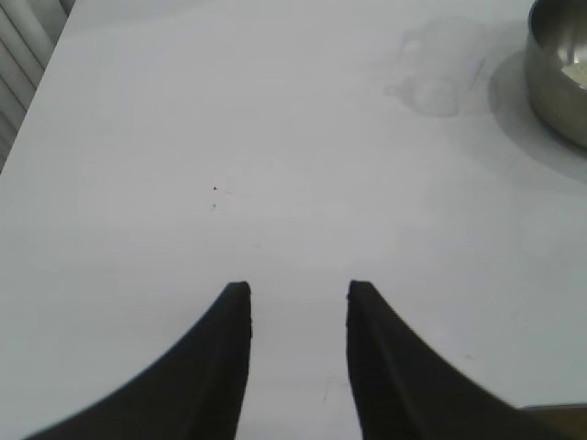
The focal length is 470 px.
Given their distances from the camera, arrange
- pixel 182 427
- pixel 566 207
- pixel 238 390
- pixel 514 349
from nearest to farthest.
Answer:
pixel 182 427, pixel 238 390, pixel 514 349, pixel 566 207

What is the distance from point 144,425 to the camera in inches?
2.46

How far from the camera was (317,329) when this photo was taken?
14.36 inches

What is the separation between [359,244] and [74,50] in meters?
0.424

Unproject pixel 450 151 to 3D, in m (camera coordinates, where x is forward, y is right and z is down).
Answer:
(0.467, 0.149, -0.055)

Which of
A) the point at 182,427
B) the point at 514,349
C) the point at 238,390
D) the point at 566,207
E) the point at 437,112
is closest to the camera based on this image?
the point at 182,427

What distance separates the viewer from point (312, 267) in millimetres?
396

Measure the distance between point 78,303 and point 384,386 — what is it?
0.362 metres

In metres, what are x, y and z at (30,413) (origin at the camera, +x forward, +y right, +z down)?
(0.337, -0.190, 0.146)

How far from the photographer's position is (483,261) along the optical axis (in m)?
0.395

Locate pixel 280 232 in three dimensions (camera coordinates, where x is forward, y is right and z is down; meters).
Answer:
(0.417, -0.017, 0.022)

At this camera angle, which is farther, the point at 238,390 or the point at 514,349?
the point at 514,349

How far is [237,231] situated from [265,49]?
251 mm

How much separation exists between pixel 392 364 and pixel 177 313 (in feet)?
1.049

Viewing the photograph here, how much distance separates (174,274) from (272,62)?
0.911 ft

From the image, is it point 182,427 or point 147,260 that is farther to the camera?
point 147,260

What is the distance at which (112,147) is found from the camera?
48.4 centimetres

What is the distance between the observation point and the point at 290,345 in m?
0.358

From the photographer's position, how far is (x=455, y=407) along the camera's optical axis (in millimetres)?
70

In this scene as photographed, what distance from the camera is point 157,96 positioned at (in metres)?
0.523

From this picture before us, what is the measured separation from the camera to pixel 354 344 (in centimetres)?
11.0

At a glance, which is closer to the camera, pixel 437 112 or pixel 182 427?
pixel 182 427

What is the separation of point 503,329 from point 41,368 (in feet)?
1.140
